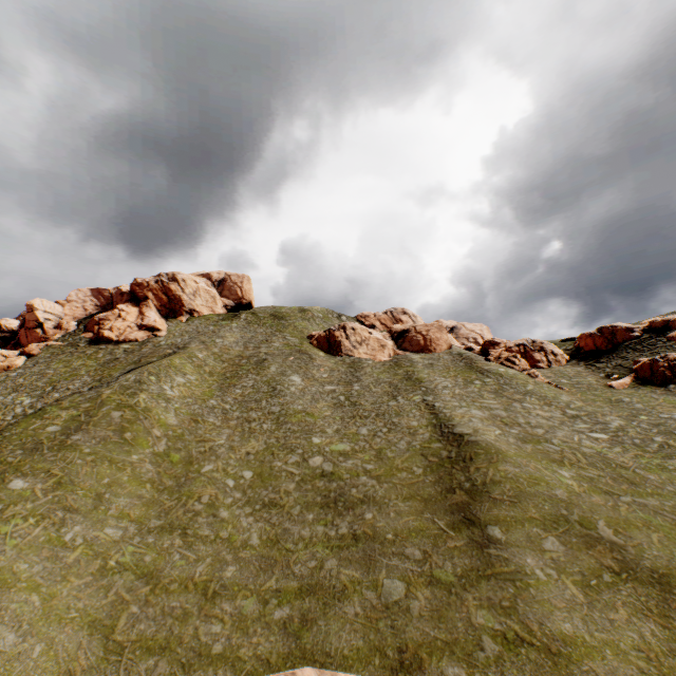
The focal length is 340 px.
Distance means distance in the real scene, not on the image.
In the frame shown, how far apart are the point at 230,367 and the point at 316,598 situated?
122 feet

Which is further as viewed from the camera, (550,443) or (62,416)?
(62,416)

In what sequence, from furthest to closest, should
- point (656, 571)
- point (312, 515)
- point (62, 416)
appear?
1. point (62, 416)
2. point (312, 515)
3. point (656, 571)

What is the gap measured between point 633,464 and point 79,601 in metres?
35.6

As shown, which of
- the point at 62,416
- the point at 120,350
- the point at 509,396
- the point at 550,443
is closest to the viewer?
the point at 550,443

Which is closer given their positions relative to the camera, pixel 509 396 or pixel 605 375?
pixel 509 396

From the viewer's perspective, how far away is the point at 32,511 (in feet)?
65.5

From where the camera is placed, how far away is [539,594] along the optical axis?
1528 centimetres

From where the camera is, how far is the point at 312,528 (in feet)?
70.8

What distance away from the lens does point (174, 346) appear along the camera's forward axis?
5769 centimetres

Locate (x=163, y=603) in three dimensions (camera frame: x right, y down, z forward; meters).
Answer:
(-8.74, 13.29, 16.91)

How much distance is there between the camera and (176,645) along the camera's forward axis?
49.1 ft

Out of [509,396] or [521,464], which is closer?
[521,464]

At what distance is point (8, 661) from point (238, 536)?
10.5 m

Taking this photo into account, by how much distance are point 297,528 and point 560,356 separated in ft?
164

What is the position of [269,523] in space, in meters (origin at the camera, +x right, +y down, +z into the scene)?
(-4.51, 12.26, 22.36)

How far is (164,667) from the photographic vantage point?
14.1 meters

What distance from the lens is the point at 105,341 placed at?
61.3 metres

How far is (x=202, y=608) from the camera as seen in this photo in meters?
16.7

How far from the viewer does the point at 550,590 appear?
607 inches

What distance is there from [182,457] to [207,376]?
17.9 m

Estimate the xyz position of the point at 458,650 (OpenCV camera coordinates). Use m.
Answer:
(4.82, 12.43, 13.46)

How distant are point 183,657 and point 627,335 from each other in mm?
63640
